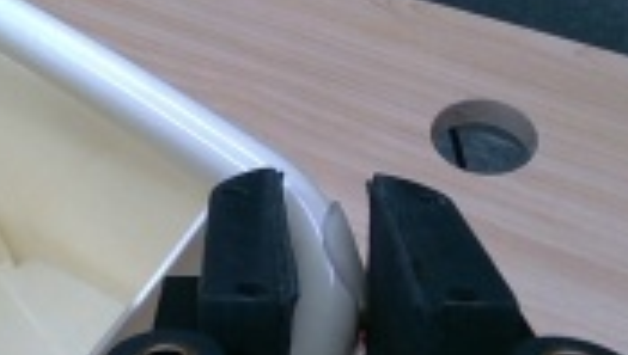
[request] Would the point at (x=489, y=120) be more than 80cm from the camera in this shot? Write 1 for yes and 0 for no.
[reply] 0
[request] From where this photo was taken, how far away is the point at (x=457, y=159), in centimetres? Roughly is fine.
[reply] Roughly 38cm from the viewpoint.
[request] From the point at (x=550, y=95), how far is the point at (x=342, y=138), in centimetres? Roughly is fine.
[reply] I get 11cm.
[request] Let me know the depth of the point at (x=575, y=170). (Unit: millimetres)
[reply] Looks like 368mm.
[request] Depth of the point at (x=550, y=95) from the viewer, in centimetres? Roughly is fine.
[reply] Roughly 40cm.
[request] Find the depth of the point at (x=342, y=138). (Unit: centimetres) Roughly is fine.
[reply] Maybe 39cm.
